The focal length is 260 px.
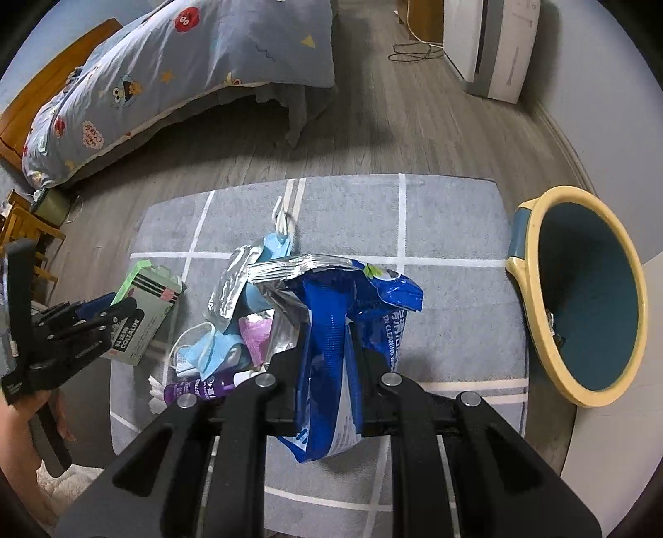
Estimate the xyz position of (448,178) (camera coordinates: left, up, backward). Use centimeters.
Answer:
(-14.0, 10.7, -25.9)

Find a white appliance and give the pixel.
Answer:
(492,45)

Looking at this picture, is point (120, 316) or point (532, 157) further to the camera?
point (532, 157)

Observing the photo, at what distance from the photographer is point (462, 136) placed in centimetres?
57.6

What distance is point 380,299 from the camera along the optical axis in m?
0.118

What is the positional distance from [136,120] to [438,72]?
1.144 metres

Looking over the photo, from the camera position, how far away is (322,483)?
17.4cm

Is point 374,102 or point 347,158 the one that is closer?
point 347,158

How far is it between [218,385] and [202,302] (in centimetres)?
10.2

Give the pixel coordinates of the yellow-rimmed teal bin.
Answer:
[580, 306]

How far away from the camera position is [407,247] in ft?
0.792

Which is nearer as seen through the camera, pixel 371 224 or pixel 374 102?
pixel 371 224

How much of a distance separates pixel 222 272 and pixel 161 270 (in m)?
0.072

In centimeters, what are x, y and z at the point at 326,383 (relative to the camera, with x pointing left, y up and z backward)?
(0.1, -5.4, -11.4)

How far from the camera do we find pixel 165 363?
24.1 centimetres

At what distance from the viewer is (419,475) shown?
4.1 cm

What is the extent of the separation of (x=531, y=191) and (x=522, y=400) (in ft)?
1.895

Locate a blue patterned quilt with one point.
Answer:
(165, 78)

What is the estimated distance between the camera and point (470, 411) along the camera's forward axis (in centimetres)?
5.9

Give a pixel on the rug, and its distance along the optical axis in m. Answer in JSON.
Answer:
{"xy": [456, 231], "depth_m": 0.236}

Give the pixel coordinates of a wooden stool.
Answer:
(20, 231)

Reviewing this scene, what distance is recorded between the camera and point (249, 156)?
2.174 feet

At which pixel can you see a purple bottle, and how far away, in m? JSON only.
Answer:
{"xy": [199, 389], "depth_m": 0.196}
